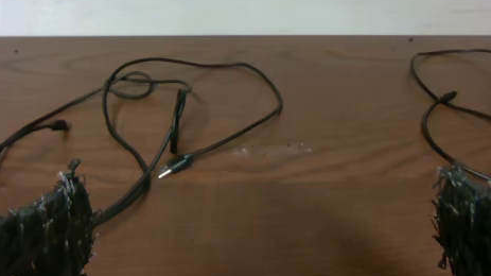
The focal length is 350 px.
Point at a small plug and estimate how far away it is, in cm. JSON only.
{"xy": [178, 164], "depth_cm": 33.6}
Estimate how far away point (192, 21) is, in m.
0.604
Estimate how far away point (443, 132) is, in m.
0.397
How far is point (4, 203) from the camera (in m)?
0.294
